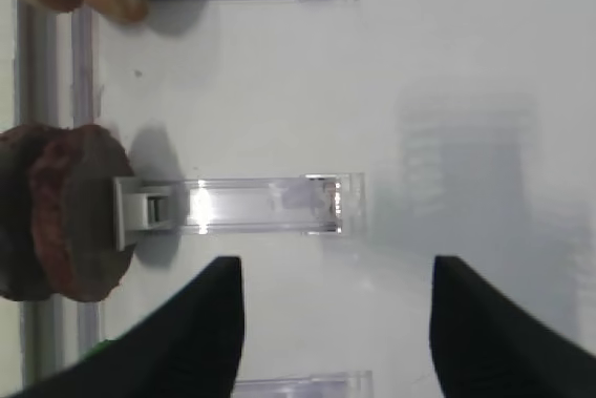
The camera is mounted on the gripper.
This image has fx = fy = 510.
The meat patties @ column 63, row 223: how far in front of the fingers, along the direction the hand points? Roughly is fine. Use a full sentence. Only counting the approach direction, the meat patties @ column 63, row 223 is forward of the fingertip plane by 0.10 m.
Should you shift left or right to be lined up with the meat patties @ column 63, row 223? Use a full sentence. Measured against the claw, the meat patties @ column 63, row 223 lies left.
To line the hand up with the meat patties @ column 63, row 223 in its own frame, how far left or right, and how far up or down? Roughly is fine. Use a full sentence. In the gripper frame, pointing the fingers straight at the meat patties @ column 63, row 223 calls for a shift of 0.12 m left and 0.03 m down.
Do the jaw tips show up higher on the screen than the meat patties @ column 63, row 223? No.
